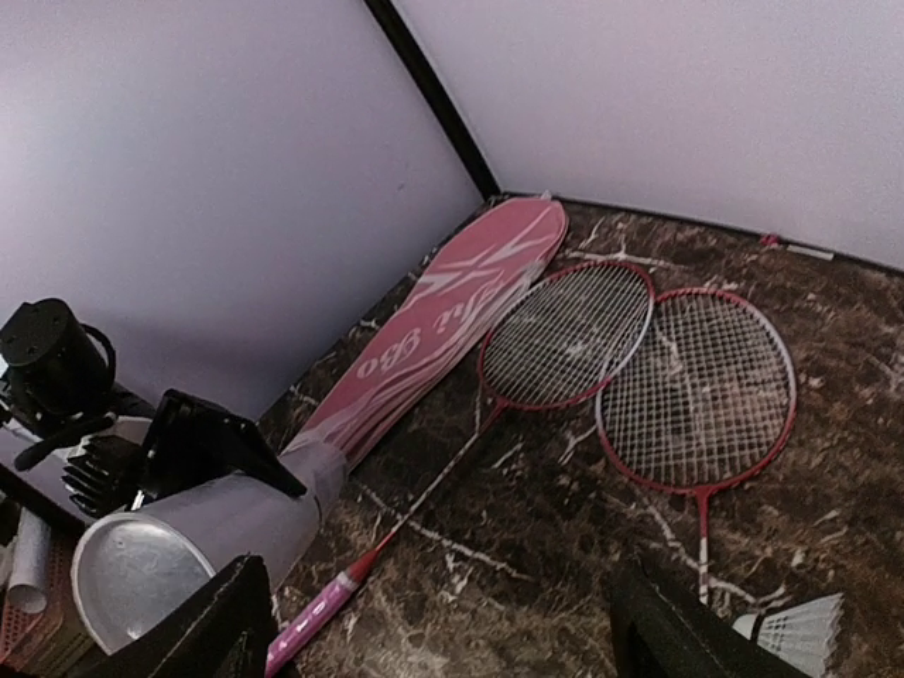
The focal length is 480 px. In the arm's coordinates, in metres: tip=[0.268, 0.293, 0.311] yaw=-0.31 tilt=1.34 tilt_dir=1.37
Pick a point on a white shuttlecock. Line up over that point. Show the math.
White shuttlecock: at (798, 634)
Going straight down, the gripper lands: below the picture
Gap right in the picture ≈ 0.123 m
Gap up in the picture ≈ 0.000 m
Picture right, in the arm's axes = (cos(yaw), sin(yaw)) = (cos(-0.31), sin(-0.31)) = (0.952, -0.305)
Picture up, in the arm's axes = (-sin(yaw), cos(yaw)) = (0.305, 0.952)
Move = gap right × picture right + gap up × picture up = 0.123 × (0.952, -0.305) + 0.000 × (0.305, 0.952) = (0.117, -0.038) m
Target = tip + move = (0.268, 0.293) + (0.117, -0.038) = (0.385, 0.255) m
Distance to move = √(0.117² + (-0.038)²) = 0.123 m
Lined up before moving (within 0.02 m)? 0.123 ≥ 0.02, so no
